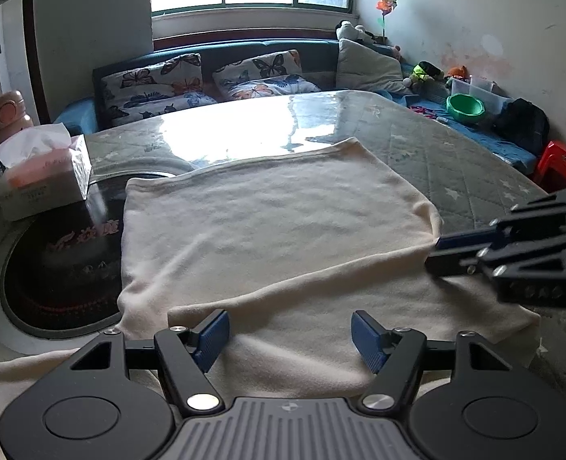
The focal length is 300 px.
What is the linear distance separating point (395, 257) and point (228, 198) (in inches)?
6.44

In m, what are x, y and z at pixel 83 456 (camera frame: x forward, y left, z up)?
(0.034, 0.038, -0.041)

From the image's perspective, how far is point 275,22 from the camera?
88.37 inches

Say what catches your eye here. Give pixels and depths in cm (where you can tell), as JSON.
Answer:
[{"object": "quilted grey table", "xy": [472, 168], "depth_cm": 36.9}, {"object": "green bowl", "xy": [465, 108], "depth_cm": 158.4}, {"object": "cream garment", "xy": [273, 233], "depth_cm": 24.5}, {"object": "red stool", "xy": [560, 160]}, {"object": "tissue box", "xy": [43, 185], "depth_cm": 26.5}, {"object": "blue sofa", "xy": [209, 79], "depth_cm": 168.6}]

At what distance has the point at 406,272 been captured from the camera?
0.670ft

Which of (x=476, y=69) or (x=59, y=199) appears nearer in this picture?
(x=59, y=199)

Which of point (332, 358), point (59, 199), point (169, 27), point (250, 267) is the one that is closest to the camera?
point (332, 358)

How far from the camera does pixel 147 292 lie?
0.19 meters

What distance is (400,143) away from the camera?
415mm

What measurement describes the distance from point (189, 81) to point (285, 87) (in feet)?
1.88

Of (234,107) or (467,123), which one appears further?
(467,123)

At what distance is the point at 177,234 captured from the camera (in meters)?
0.25

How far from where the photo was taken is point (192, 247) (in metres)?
0.23

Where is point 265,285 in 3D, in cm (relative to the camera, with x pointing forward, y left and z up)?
(20.3, 1.2, -3.8)

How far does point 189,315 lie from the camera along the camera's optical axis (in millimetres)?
161

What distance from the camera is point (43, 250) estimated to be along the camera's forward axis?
23.8 cm

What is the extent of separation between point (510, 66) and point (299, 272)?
7.530ft

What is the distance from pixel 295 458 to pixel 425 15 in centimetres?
283.7
